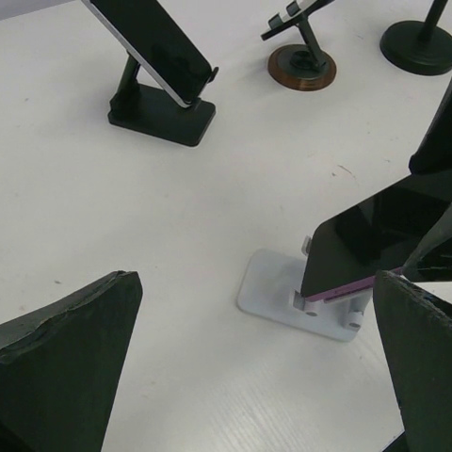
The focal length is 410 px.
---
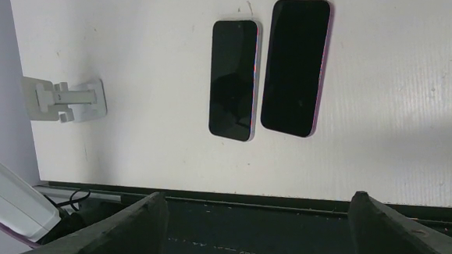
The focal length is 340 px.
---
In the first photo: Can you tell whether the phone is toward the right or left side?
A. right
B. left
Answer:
B. left
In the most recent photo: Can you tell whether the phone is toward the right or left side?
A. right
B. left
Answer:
A. right
